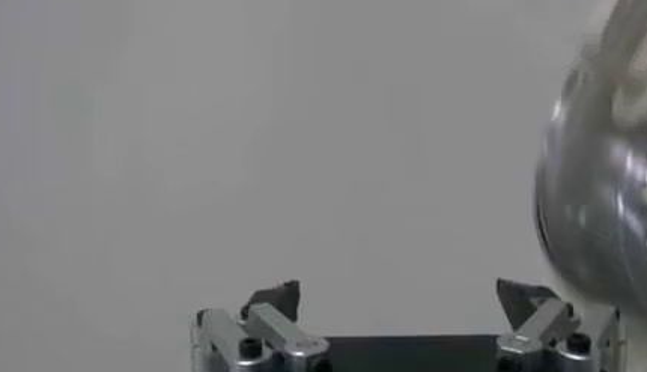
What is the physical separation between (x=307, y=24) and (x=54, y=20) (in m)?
0.273

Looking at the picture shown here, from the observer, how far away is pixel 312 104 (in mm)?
558

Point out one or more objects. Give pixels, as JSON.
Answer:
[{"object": "steamer", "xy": [610, 238]}]

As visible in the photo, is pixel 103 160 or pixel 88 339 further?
pixel 88 339

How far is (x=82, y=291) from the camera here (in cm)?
63.2

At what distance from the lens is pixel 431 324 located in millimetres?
610

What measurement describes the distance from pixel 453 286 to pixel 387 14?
1.078 feet

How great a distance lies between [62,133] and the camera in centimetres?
58.7

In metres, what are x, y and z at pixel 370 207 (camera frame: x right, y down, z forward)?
(0.057, 0.024, 0.581)

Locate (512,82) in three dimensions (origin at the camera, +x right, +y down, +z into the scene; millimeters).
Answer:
(212, -116, 536)

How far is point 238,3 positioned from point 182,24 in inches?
2.56

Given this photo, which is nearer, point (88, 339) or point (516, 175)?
point (516, 175)

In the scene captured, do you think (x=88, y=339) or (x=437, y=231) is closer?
(x=437, y=231)

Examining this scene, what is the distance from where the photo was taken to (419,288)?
1.972 feet

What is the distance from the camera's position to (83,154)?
23.28 inches

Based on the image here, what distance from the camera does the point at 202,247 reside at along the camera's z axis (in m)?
0.607

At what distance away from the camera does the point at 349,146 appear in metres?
0.566

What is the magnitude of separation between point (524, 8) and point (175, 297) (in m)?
0.527
